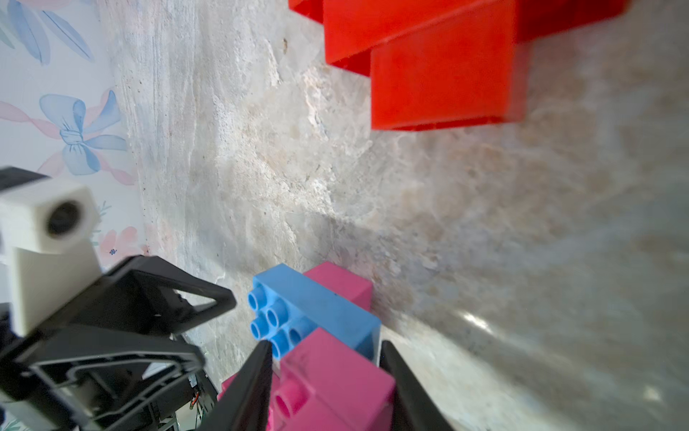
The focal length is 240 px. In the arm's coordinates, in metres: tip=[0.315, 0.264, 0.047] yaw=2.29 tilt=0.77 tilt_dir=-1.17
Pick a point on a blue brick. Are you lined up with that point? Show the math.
Blue brick: at (295, 306)
Where the gripper would land if it went straight down: (378, 313)
Offset right in the image ≈ -0.017 m
Offset up in the image ≈ 0.014 m
Image right, in the arm's axes = (cos(yaw), sin(yaw)) = (cos(2.29), sin(2.29)) = (-0.659, 0.752)
Image up, in the arm's axes = (-sin(yaw), cos(yaw)) = (-0.752, -0.659)
Move = offset right * image right + offset up * image up = -0.017 * (-0.659, 0.752) + 0.014 * (-0.752, -0.659) = (0.001, -0.022) m
Goal = tip + move = (0.315, 0.264) + (0.001, -0.022) = (0.316, 0.242) m
Length of the move = sqrt(0.001^2 + (-0.022)^2) = 0.022 m
Lined up (within 0.02 m)? 0.022 >= 0.02, so no
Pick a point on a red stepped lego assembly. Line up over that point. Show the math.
Red stepped lego assembly: at (441, 54)
Where the gripper would land if it went straight down: (378, 313)
Offset right in the image ≈ 0.031 m
Offset up in the image ≈ 0.092 m
Image right, in the arm's axes = (cos(yaw), sin(yaw)) = (cos(2.29), sin(2.29)) = (-0.659, 0.752)
Image up, in the arm's axes = (-sin(yaw), cos(yaw)) = (-0.752, -0.659)
Move = offset right * image right + offset up * image up = 0.031 * (-0.659, 0.752) + 0.092 * (-0.752, -0.659) = (-0.090, -0.037) m
Goal = tip + move = (0.315, 0.264) + (-0.090, -0.037) = (0.225, 0.227) m
Length of the move = sqrt((-0.090)^2 + (-0.037)^2) = 0.097 m
Already lined up (within 0.02 m)? 0.097 >= 0.02, so no
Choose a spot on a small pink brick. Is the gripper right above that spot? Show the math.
Small pink brick: at (333, 277)
Where the gripper would land if it went straight down: (378, 313)
Offset right in the image ≈ -0.022 m
Offset up in the image ≈ 0.015 m
Image right, in the arm's axes = (cos(yaw), sin(yaw)) = (cos(2.29), sin(2.29)) = (-0.659, 0.752)
Image up, in the arm's axes = (-sin(yaw), cos(yaw)) = (-0.752, -0.659)
Move = offset right * image right + offset up * image up = -0.022 * (-0.659, 0.752) + 0.015 * (-0.752, -0.659) = (0.003, -0.026) m
Goal = tip + move = (0.315, 0.264) + (0.003, -0.026) = (0.318, 0.238) m
Length of the move = sqrt(0.003^2 + (-0.026)^2) = 0.026 m
Lined up (within 0.02 m)? 0.026 >= 0.02, so no
